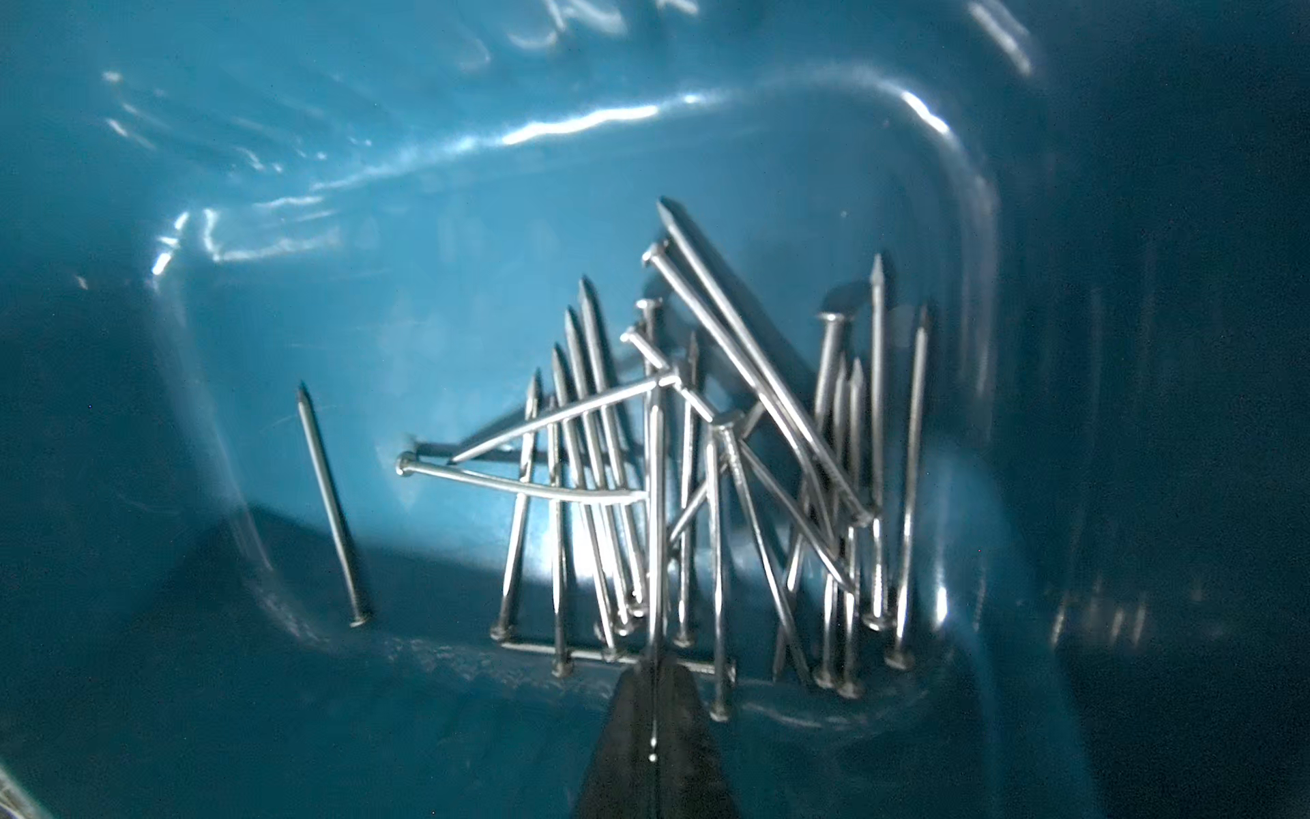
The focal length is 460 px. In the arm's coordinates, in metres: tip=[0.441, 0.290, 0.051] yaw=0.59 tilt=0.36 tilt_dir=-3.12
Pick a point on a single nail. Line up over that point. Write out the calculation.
Single nail: at (656, 511)
Spot straight below the gripper: (680, 608)
Gap right in the image ~ -0.006 m
Gap up in the image ~ 0.026 m
Image right, in the arm's axes = (cos(yaw), sin(yaw)) = (cos(0.59), sin(0.59)) = (0.831, 0.556)
Image up, in the arm's axes = (-sin(yaw), cos(yaw)) = (-0.556, 0.831)
Move = gap right * image right + gap up * image up = -0.006 * (0.831, 0.556) + 0.026 * (-0.556, 0.831) = (-0.019, 0.018) m
Target = tip + move = (0.441, 0.290) + (-0.019, 0.018) = (0.422, 0.308) m
Length of the move = sqrt((-0.019)**2 + 0.018**2) = 0.026 m
Already lined up (within 0.02 m)? 0.026 >= 0.02, so no
